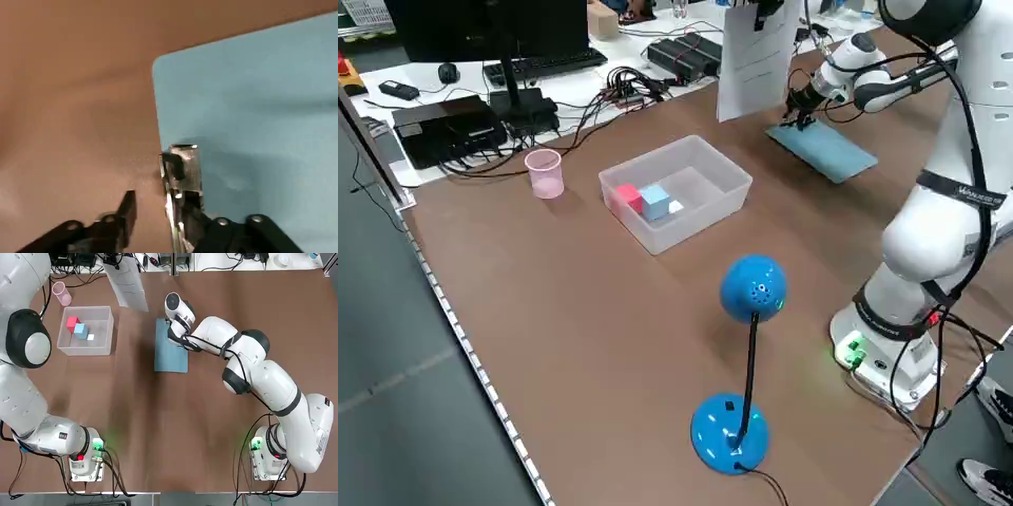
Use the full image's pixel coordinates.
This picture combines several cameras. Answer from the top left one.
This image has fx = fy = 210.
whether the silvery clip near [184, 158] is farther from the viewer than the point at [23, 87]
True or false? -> false
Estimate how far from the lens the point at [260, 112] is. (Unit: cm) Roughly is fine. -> Depth: 13 centimetres.
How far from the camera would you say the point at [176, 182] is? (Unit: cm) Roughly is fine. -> 14 centimetres from the camera.
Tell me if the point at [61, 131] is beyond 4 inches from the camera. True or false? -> true
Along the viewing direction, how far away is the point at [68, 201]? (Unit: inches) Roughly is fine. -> The point at [68, 201] sits about 9 inches away.
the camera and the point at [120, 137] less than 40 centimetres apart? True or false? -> true
